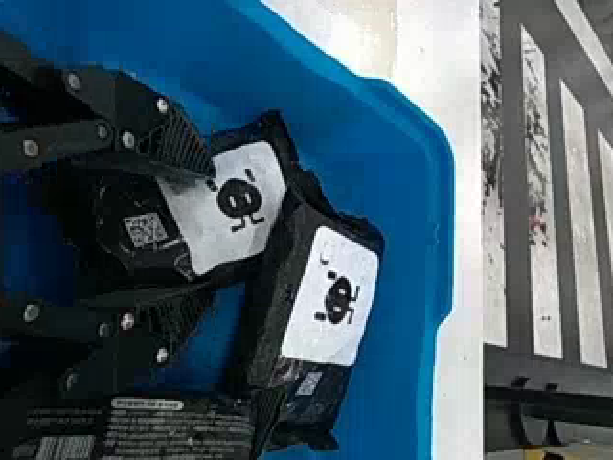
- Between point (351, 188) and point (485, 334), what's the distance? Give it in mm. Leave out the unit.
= 1817
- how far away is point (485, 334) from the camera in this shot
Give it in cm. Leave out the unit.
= 183.4
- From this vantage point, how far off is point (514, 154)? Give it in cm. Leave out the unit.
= 236.8
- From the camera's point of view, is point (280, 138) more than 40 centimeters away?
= No.
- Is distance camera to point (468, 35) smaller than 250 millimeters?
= No.
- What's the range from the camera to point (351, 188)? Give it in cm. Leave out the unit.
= 27.9
